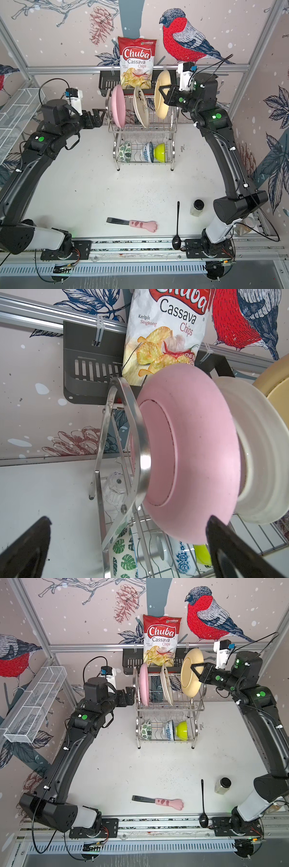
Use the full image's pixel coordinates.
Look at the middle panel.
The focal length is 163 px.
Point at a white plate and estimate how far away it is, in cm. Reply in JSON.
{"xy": [264, 451], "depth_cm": 17.0}
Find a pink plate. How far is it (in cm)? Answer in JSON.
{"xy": [192, 451], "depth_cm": 13.5}
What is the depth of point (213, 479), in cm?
12.5
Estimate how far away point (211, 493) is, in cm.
12.7
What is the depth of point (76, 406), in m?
0.49
